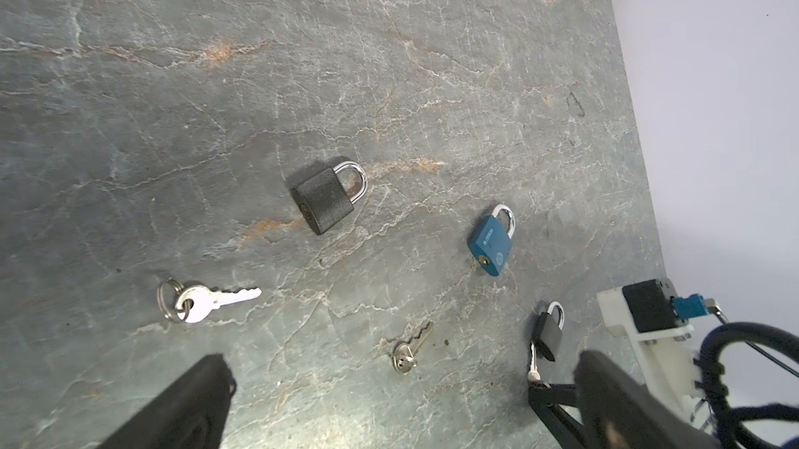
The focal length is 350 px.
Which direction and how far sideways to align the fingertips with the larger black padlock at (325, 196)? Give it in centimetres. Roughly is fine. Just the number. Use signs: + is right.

-4

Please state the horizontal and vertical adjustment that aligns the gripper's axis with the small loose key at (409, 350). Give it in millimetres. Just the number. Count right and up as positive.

[+12, -124]

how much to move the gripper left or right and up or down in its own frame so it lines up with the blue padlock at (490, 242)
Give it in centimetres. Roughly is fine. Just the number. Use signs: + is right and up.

[+9, -9]

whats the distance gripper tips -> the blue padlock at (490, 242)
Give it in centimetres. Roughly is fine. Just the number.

22

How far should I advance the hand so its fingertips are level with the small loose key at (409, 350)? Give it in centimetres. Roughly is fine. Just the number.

11

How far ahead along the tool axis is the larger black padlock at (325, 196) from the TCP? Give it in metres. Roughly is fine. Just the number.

0.13

